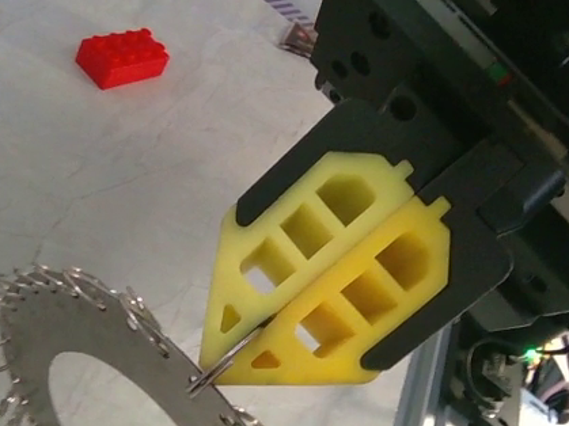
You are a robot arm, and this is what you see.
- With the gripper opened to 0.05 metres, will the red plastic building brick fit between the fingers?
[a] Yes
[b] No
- a
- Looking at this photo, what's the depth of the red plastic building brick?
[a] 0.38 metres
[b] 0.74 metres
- a
